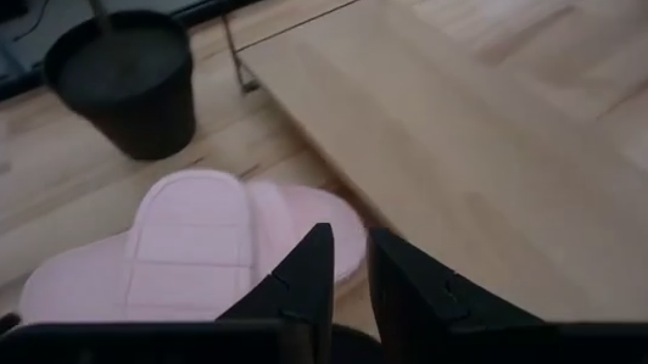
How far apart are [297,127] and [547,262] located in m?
0.22

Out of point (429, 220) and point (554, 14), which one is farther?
point (554, 14)

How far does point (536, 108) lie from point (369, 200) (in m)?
0.19

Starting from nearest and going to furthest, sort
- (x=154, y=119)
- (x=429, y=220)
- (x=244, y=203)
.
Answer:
(x=244, y=203)
(x=429, y=220)
(x=154, y=119)

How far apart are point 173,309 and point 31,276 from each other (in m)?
0.15

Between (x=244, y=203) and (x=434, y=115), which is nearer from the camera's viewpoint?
(x=244, y=203)

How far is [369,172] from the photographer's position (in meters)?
0.32

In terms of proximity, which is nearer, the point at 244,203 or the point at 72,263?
the point at 244,203

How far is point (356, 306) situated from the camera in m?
0.31

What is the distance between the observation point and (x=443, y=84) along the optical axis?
377 millimetres

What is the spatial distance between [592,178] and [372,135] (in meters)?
0.18

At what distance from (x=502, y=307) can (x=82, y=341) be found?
0.06 m

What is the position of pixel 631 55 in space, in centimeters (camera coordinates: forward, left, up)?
(47.6, -36.9, 15.2)

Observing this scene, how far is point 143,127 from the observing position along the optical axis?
337 mm

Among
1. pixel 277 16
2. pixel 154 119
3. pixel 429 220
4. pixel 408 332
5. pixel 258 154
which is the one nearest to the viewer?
pixel 408 332

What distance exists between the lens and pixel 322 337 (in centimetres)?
7.1

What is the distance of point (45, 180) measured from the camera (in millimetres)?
370

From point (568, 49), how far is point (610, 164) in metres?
0.22

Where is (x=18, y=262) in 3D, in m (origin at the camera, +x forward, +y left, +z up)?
(0.324, 0.259, -0.068)

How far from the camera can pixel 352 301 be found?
30.8 centimetres

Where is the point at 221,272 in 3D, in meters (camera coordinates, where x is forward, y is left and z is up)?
(0.237, 0.062, -0.054)

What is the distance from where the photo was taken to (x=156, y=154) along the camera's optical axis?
1.236 ft

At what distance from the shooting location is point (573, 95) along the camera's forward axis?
1.434 feet
